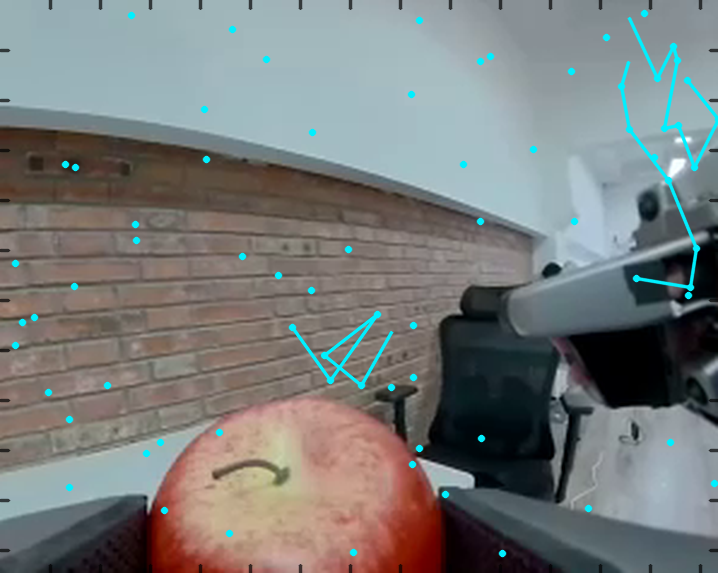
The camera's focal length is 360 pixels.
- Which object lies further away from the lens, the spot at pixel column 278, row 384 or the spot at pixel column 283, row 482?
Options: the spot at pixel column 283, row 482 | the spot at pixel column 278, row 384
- the spot at pixel column 278, row 384
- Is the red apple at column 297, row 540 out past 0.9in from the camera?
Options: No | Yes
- Yes
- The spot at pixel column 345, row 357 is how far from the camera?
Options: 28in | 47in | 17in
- 47in
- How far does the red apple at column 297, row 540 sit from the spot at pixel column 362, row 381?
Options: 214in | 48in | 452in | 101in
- 48in
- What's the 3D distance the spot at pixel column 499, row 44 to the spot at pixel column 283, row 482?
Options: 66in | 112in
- 112in
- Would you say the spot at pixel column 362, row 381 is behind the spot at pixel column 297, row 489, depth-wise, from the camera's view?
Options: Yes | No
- Yes
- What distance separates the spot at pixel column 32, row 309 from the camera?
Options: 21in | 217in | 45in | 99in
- 21in
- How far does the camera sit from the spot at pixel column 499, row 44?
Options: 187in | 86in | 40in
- 86in
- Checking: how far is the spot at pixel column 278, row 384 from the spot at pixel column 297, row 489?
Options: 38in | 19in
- 38in
